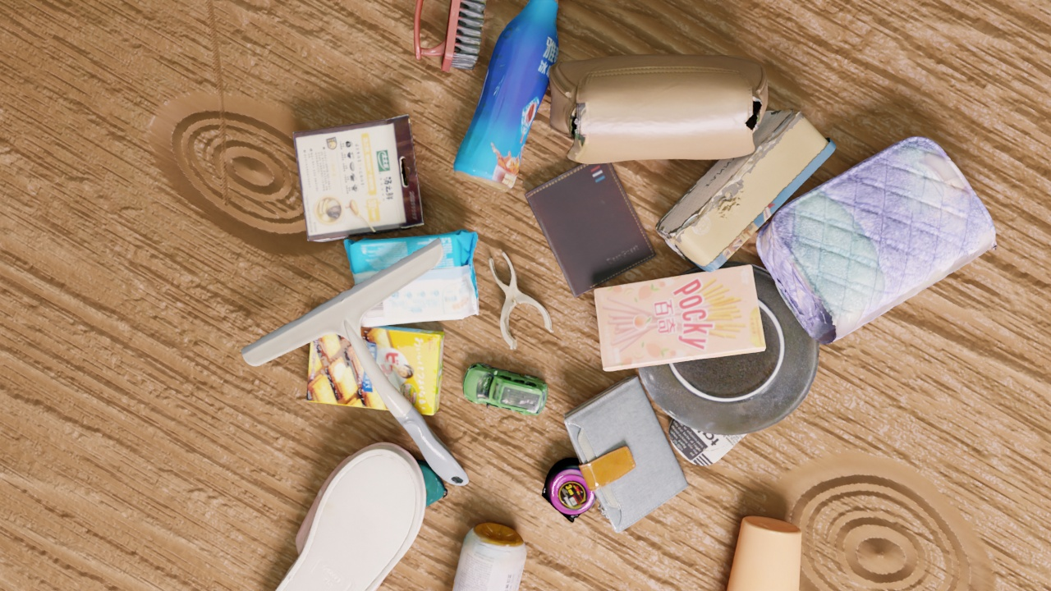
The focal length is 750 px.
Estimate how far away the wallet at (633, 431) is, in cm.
76.9
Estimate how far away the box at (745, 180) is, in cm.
73.5
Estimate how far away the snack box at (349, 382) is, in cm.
80.1
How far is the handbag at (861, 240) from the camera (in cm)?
72.3
